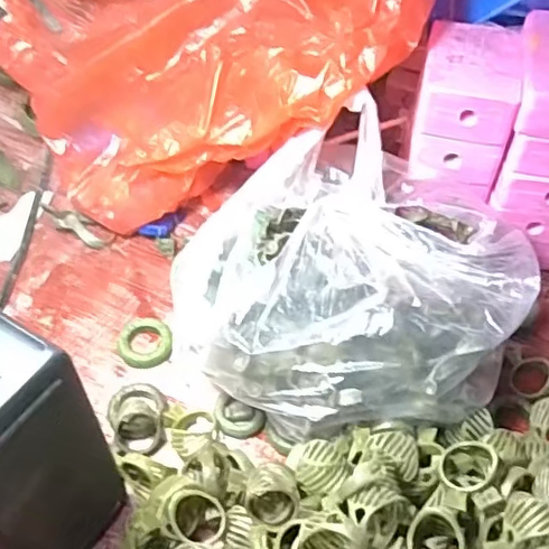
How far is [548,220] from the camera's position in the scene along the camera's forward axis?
380 millimetres

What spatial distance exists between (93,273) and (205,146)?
10.7 centimetres

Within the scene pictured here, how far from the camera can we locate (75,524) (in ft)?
0.930

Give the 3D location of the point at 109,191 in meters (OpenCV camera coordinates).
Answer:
(-0.101, -0.050, 0.408)

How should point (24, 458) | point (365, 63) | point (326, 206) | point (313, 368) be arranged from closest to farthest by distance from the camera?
1. point (24, 458)
2. point (313, 368)
3. point (365, 63)
4. point (326, 206)

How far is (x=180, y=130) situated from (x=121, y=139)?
60 mm

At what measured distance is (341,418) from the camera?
29.5 centimetres

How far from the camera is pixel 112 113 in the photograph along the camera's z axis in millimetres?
430

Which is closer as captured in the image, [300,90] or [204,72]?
[300,90]

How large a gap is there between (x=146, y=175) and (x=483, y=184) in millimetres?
198

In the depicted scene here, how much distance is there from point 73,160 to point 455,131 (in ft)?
0.796

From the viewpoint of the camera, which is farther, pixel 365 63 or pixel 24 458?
pixel 365 63

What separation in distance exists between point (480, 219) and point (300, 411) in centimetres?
14.4

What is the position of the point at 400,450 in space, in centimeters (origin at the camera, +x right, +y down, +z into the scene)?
(5.5, 7.7, 28.5)

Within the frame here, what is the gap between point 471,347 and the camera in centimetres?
29.8

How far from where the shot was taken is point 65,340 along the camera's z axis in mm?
381

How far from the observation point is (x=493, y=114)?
1.124 feet

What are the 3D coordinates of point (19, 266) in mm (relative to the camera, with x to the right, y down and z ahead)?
(-159, -5, 418)

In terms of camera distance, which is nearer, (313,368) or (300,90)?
(313,368)

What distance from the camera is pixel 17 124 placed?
512mm

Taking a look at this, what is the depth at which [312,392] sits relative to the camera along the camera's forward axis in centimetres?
29.7

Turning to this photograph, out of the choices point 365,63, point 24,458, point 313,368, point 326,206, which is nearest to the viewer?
point 24,458

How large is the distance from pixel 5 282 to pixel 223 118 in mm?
167
